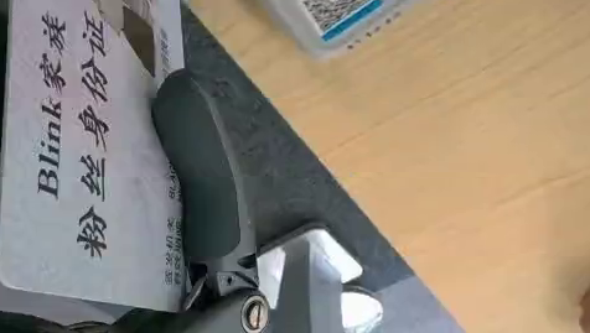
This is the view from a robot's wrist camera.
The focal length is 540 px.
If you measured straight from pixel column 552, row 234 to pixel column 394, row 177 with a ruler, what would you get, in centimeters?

The real-world distance between pixel column 552, row 234 and pixel column 394, row 177 is approximately 12.7 cm.

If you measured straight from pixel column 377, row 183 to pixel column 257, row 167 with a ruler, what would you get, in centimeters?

The real-world distance between pixel column 377, row 183 and pixel column 257, row 167 is approximately 97.1 cm.

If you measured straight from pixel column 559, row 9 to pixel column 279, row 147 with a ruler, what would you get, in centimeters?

The real-world distance between pixel column 559, row 9 and pixel column 279, row 147 is approximately 99.4 cm.

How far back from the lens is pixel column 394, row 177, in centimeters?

The distance from the camera to pixel column 394, row 177 is 29.4 cm.

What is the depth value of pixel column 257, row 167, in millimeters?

In camera coordinates, pixel column 257, row 167 has a depth of 1256 mm.

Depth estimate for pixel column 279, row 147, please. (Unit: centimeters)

Pixel column 279, row 147 appears at a camera distance of 122.4 cm.

